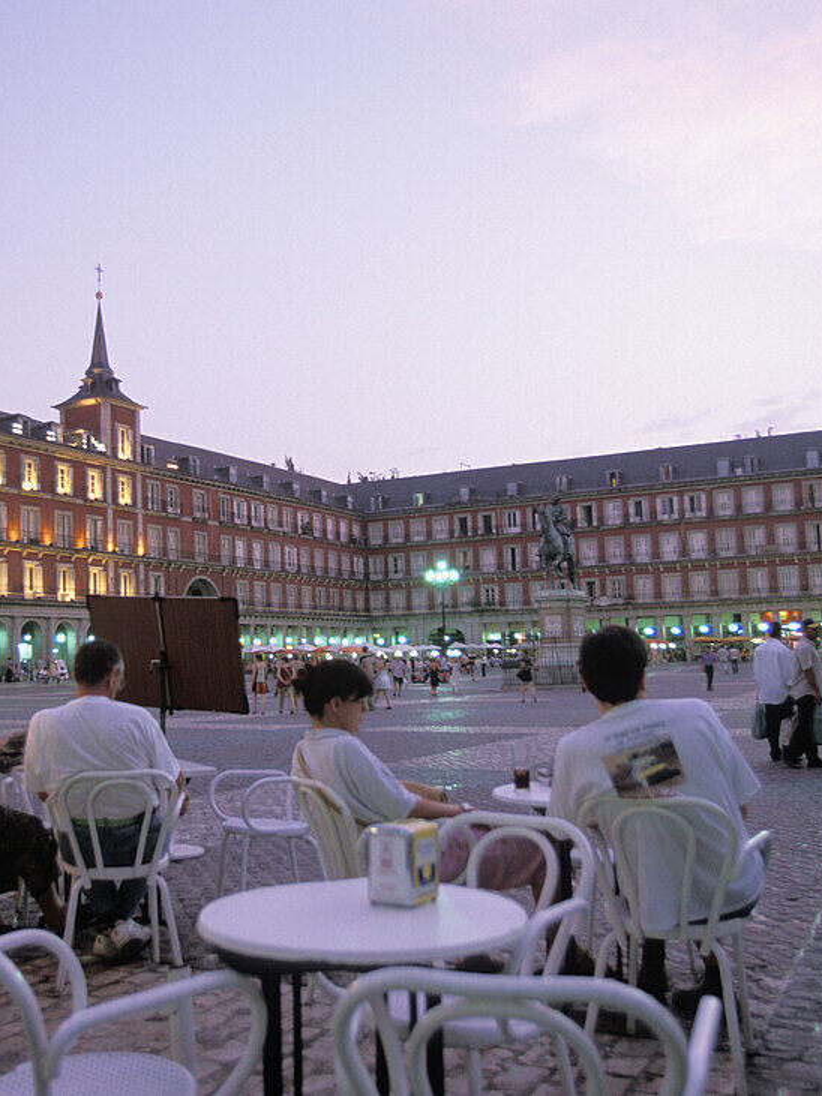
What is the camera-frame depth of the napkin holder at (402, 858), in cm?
231.4
